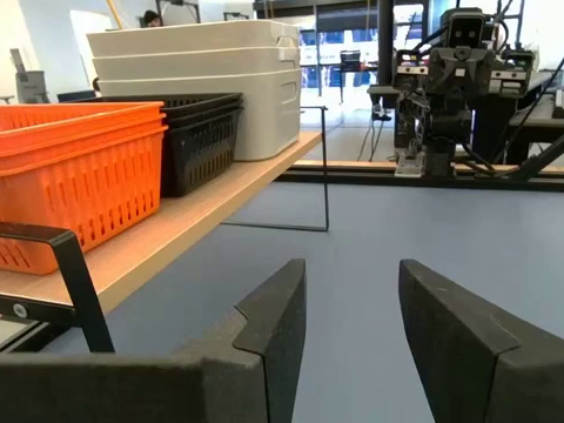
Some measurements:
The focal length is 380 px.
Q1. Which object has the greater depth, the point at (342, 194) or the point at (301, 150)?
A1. point at (342, 194)

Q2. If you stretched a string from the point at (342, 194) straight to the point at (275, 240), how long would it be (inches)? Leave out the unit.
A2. 8.8

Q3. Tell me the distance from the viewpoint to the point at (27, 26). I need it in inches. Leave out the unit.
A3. 168.3

